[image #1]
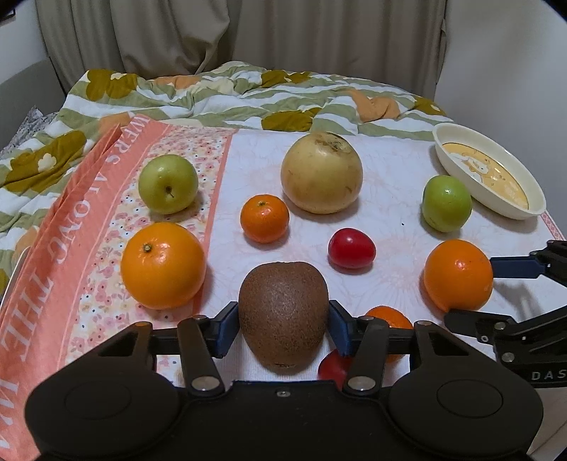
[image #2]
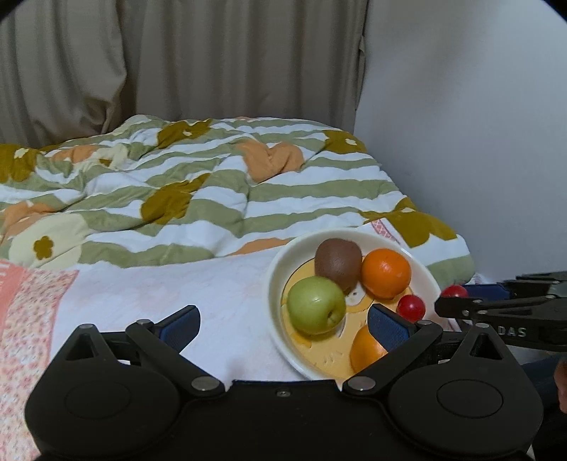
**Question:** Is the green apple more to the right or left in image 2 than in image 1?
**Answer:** right

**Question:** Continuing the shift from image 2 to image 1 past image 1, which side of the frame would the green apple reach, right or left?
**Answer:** left

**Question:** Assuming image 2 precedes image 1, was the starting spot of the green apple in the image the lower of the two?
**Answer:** yes

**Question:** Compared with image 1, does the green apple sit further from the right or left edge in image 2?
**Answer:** left

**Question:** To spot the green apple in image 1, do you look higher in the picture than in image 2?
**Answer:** yes

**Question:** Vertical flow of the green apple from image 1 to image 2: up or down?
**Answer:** down

